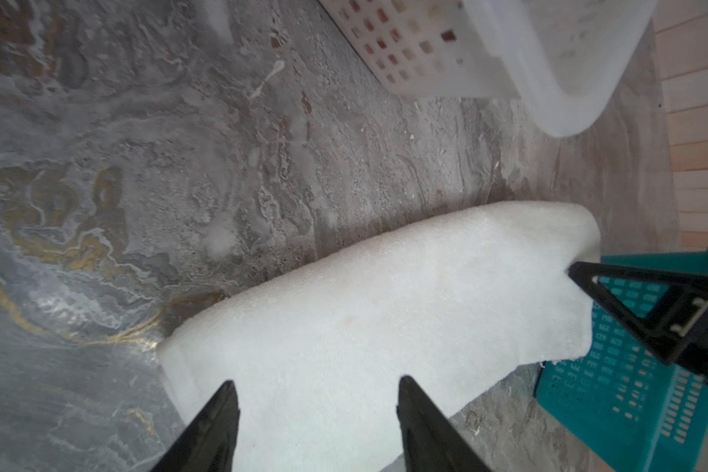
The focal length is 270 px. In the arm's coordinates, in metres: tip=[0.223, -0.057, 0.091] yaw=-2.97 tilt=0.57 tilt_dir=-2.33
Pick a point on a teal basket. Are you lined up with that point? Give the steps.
Teal basket: pixel (630, 404)
Spot straight below the gripper: (265, 326)
Offset right in the image ≈ 0.362 m
Offset up in the image ≈ -0.132 m
Image right, in the arm's axes = (cos(yaw), sin(yaw)) = (cos(-2.97), sin(-2.97)) = (-0.985, -0.171)
Image up, in the arm's axes = (-sin(yaw), cos(yaw)) = (0.171, -0.985)
Move = offset right × image right + offset up × image up = 0.362 × (-0.985, -0.171) + (-0.132) × (0.171, -0.985) = (-0.379, 0.068) m
New position = tip + move = (0.223, -0.057) + (-0.379, 0.068) = (-0.156, 0.011) m
Distance to move = √((-0.379)² + 0.068²) = 0.385 m
Lined up (within 0.02 m)? 0.385 ≥ 0.02, so no
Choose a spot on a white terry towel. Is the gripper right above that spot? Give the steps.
White terry towel: pixel (449, 301)
Spot straight below the gripper: (265, 326)
Offset right in the image ≈ 0.153 m
Offset up in the image ≈ -0.013 m, ignoring height (the point only appears above the landing spot because of the viewpoint)
Image right, in the arm's axes = (cos(yaw), sin(yaw)) = (cos(-2.97), sin(-2.97)) = (-0.985, -0.171)
Image up, in the arm's axes = (-sin(yaw), cos(yaw)) = (0.171, -0.985)
Move = offset right × image right + offset up × image up = 0.153 × (-0.985, -0.171) + (-0.013) × (0.171, -0.985) = (-0.153, -0.013) m
New position = tip + move = (0.223, -0.057) + (-0.153, -0.013) = (0.070, -0.070) m
Distance to move = √((-0.153)² + (-0.013)²) = 0.154 m
Lined up (within 0.02 m)? 0.154 ≥ 0.02, so no
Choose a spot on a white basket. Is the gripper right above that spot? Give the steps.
White basket: pixel (430, 34)
Spot straight below the gripper: (265, 326)
Offset right in the image ≈ 0.060 m
Offset up in the image ≈ 0.128 m
Image right, in the arm's axes = (cos(yaw), sin(yaw)) = (cos(-2.97), sin(-2.97)) = (-0.985, -0.171)
Image up, in the arm's axes = (-sin(yaw), cos(yaw)) = (0.171, -0.985)
Move = offset right × image right + offset up × image up = 0.060 × (-0.985, -0.171) + 0.128 × (0.171, -0.985) = (-0.037, -0.136) m
New position = tip + move = (0.223, -0.057) + (-0.037, -0.136) = (0.186, -0.193) m
Distance to move = √((-0.037)² + (-0.136)²) = 0.141 m
Lined up (within 0.02 m)? 0.141 ≥ 0.02, so no
